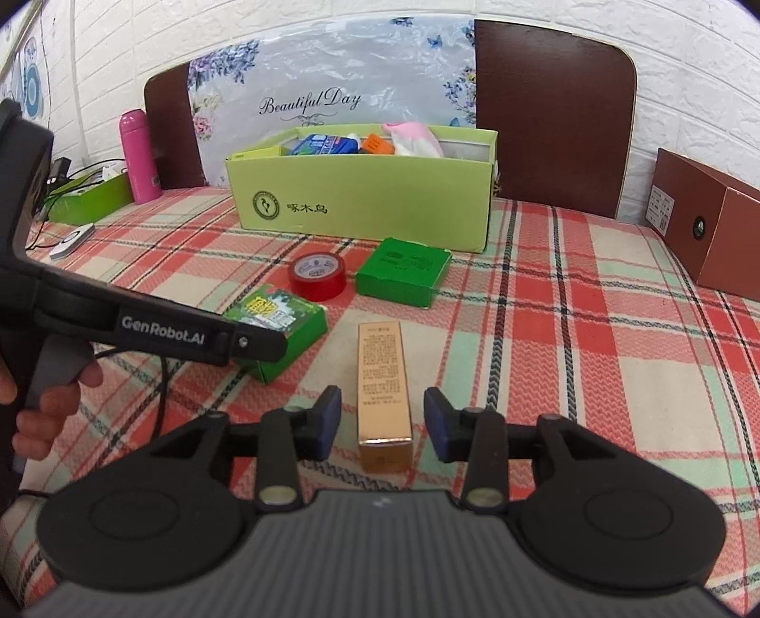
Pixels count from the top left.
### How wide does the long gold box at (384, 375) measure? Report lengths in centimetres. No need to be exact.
around 2 centimetres

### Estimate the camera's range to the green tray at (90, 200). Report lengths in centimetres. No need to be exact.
around 48 centimetres

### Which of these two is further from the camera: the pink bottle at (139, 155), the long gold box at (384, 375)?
the pink bottle

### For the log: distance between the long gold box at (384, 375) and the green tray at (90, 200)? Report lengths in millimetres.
around 696 millimetres

